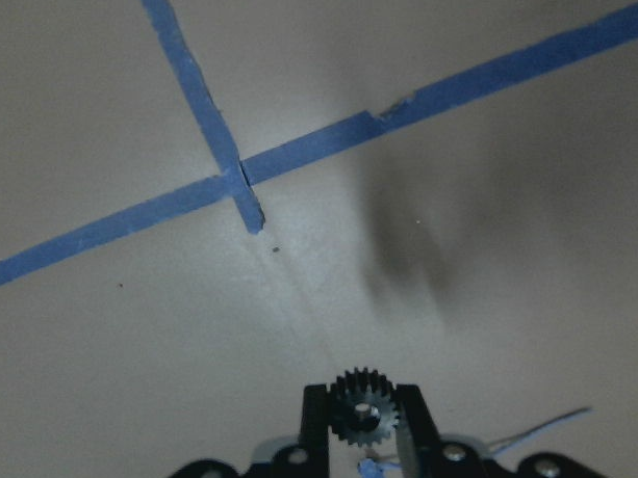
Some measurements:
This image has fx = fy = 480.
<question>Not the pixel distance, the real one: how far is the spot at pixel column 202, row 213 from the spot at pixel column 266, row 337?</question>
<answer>5.9 cm</answer>
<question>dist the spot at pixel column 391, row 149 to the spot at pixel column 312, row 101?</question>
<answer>3.2 cm</answer>
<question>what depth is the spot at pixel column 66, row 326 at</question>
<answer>22.3 cm</answer>
